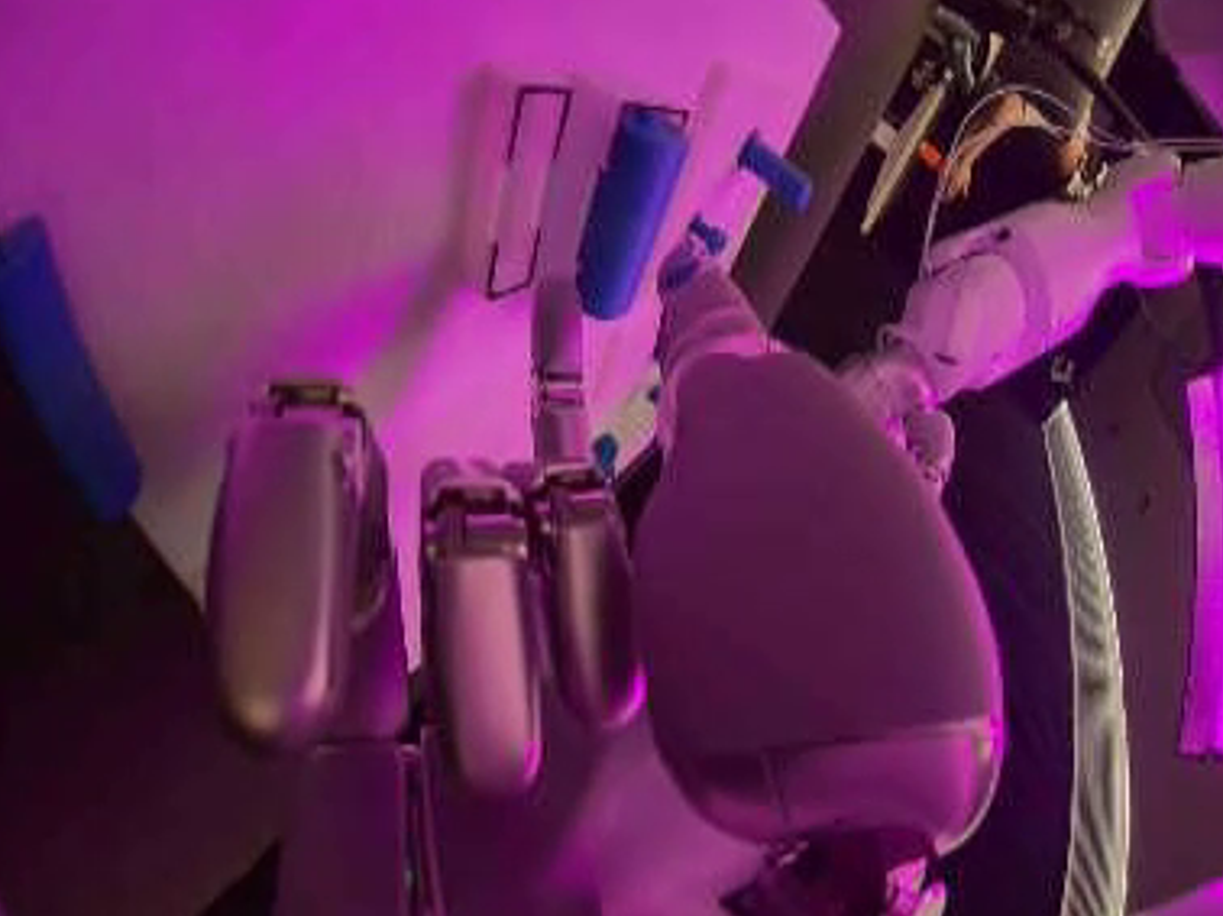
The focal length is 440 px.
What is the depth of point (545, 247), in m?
0.139
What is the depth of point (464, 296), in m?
0.138
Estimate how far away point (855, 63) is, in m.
0.323
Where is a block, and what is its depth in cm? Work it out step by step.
Location: (626, 208)
Endpoints: (594, 200), (662, 222)
Apparent size = √((662 - 594)² + (222 - 200)²) = 71 px
Actual size ≈ 2.4 cm
Distance from the camera = focal length × actual size / apparent size = 440 × 2.4 / 71 = 14.9 cm
